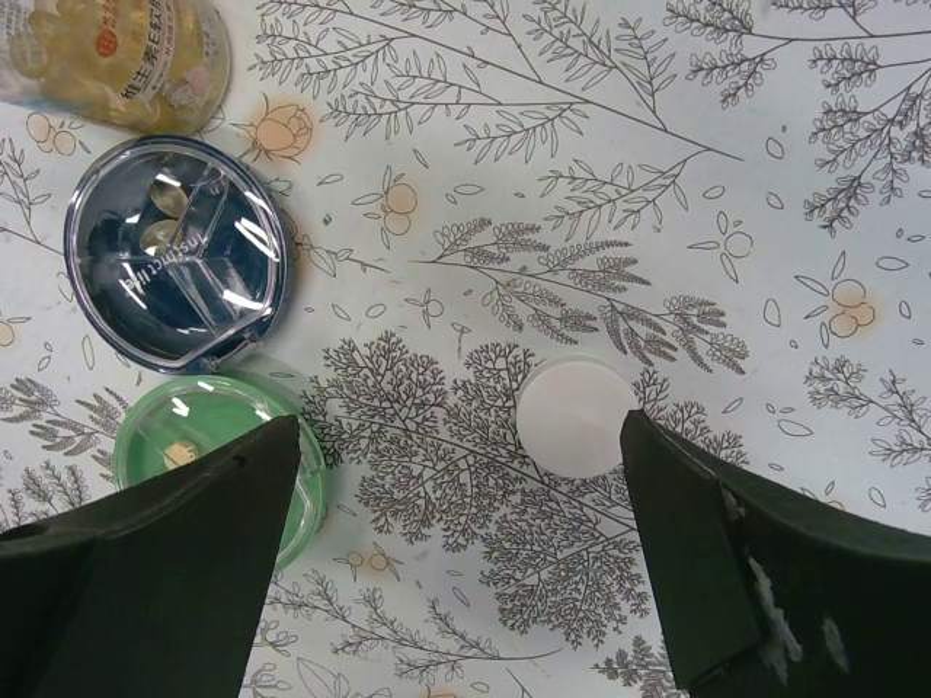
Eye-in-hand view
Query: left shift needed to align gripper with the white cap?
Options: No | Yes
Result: No
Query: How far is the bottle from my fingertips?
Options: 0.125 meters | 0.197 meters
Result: 0.125 meters
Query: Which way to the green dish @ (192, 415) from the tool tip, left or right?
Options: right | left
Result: left
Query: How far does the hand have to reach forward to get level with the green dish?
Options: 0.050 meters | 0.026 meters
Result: 0.026 meters
